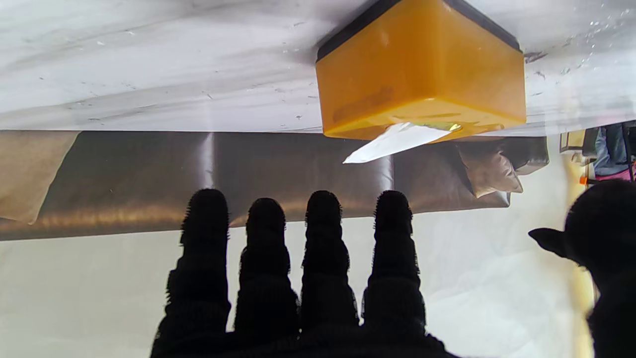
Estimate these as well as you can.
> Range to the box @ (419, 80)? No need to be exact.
6 inches.
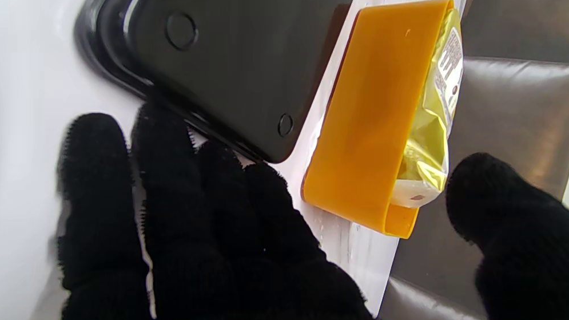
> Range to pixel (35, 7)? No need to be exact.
3 inches.
